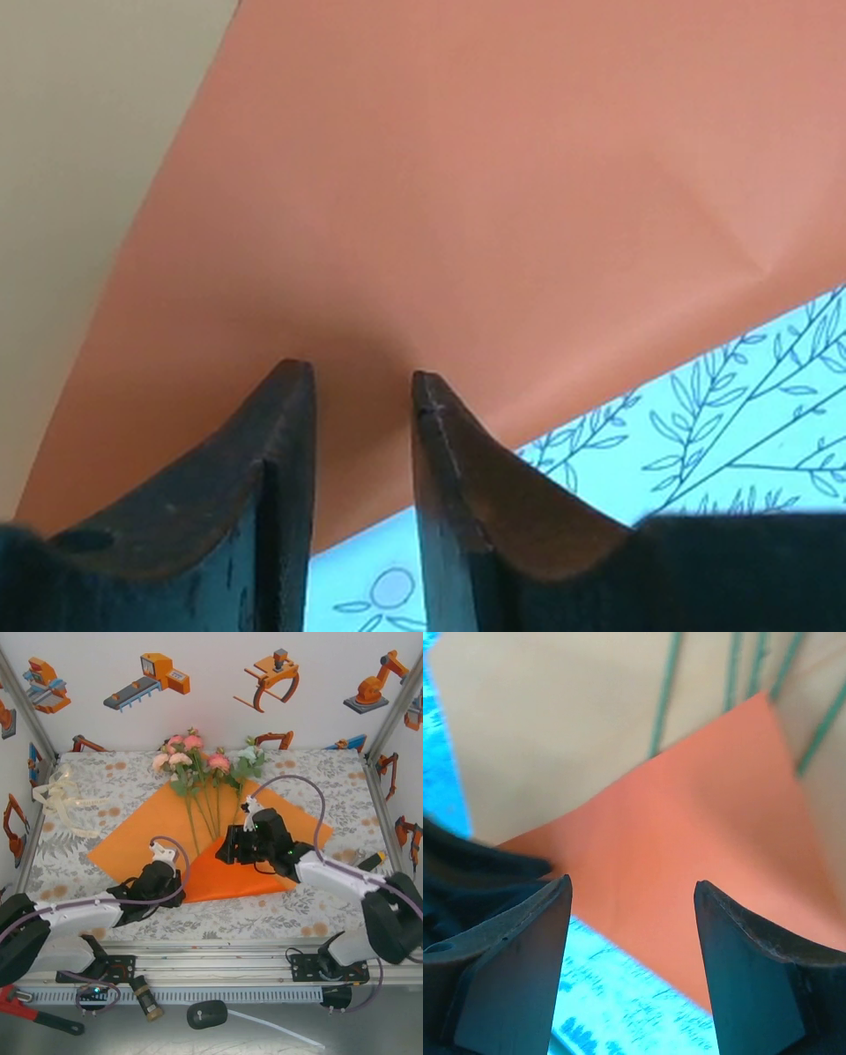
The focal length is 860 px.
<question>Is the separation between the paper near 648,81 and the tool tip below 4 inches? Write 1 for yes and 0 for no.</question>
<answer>1</answer>
